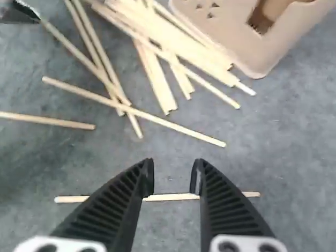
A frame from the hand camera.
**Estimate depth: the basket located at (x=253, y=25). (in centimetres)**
~22.6cm

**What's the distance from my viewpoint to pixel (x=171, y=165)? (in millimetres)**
~242mm

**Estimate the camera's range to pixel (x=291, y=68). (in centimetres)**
~28.7cm

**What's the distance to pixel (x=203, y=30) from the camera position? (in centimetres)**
~27.5cm

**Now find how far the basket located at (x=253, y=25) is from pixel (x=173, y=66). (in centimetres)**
~9.0cm

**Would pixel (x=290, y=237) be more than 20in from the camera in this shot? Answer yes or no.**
no

